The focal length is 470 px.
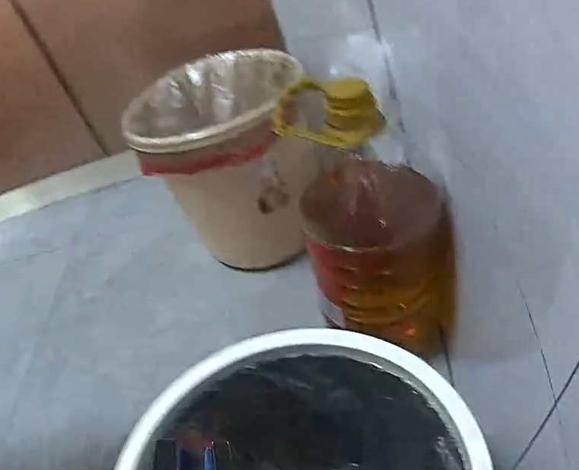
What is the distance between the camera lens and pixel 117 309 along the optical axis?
2.537 feet

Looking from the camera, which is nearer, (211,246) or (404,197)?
(404,197)

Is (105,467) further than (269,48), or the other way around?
(269,48)

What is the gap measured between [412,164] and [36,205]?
985mm

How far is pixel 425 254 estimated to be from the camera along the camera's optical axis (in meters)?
0.46

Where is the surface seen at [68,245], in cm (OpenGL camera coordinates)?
(-48.1, -1.0, -95.4)

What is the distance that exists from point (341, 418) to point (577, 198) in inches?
10.39

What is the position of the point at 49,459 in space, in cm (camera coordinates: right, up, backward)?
(-35.4, -33.0, -57.6)

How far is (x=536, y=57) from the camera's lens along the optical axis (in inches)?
7.69

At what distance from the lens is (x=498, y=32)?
23.3 centimetres

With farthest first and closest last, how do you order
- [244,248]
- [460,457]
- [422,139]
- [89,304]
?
[89,304] > [244,248] > [422,139] > [460,457]

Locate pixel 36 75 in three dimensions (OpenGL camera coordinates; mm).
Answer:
(-506, 367, -854)

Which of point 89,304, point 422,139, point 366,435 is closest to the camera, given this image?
point 366,435

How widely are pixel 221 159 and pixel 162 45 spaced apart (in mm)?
417

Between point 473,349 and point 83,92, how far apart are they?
2.865ft

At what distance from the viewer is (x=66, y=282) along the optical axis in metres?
0.86

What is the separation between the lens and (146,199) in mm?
997

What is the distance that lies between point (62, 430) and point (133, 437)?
428 mm

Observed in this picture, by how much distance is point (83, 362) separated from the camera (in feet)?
2.30

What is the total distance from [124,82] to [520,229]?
84.6 cm

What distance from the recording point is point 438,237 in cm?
46.0

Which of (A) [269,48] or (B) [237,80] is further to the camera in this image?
(A) [269,48]

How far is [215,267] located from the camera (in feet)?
2.60
